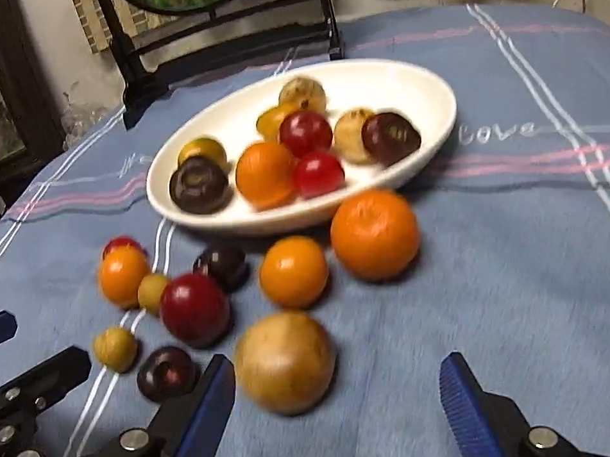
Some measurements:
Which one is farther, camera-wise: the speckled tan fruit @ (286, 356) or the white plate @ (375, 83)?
the white plate
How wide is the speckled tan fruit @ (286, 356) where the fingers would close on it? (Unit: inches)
around 1.7 in
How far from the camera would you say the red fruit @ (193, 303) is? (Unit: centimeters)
around 18.8 cm
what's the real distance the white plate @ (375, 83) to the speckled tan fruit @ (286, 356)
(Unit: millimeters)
around 296 mm
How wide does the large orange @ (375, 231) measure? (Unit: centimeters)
around 4.4 cm
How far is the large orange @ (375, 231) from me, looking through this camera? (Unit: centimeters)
around 18.9 cm
